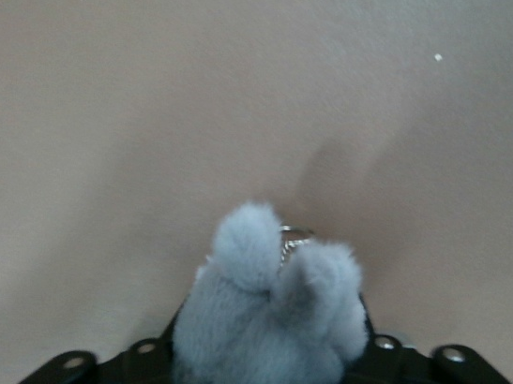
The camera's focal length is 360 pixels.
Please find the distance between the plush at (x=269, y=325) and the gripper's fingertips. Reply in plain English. Measured from the fingertips, the plush at (x=269, y=325) is 6.1 centimetres away.
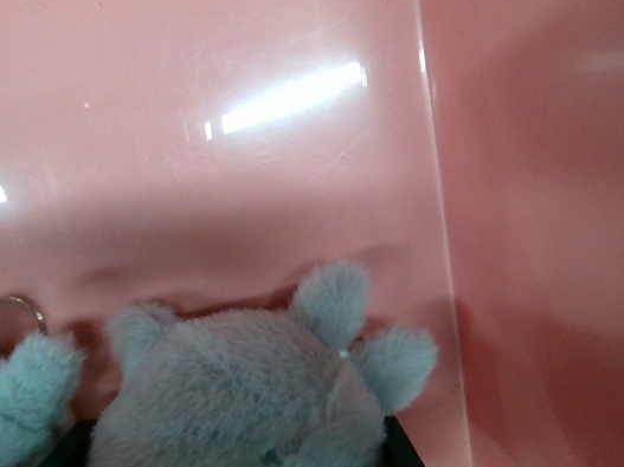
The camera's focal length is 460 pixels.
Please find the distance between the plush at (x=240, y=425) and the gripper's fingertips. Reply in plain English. Measured from the fingertips, the plush at (x=240, y=425) is 5.0 centimetres away.
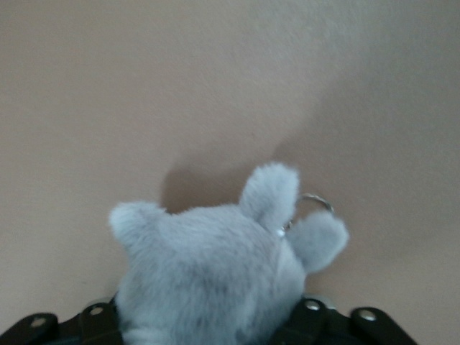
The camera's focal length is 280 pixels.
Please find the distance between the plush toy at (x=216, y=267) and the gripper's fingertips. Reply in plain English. Measured from the fingertips, the plush toy at (x=216, y=267) is 5.2 centimetres away.
